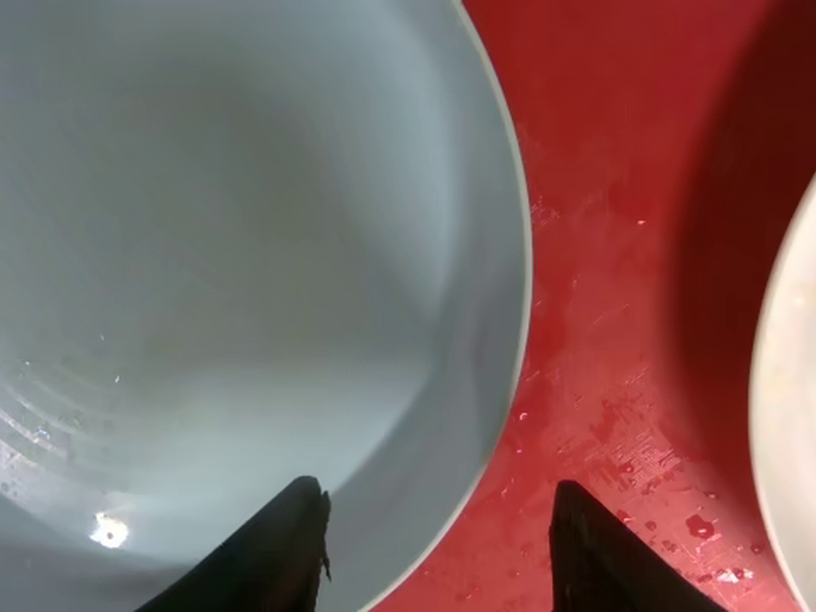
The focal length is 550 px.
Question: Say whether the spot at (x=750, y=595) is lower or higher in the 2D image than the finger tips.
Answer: lower

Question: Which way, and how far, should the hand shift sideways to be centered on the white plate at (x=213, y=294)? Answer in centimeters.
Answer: left by 5.2 cm

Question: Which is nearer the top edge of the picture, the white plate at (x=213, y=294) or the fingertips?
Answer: the white plate at (x=213, y=294)

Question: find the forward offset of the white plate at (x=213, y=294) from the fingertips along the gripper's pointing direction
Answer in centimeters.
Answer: 4.7 cm

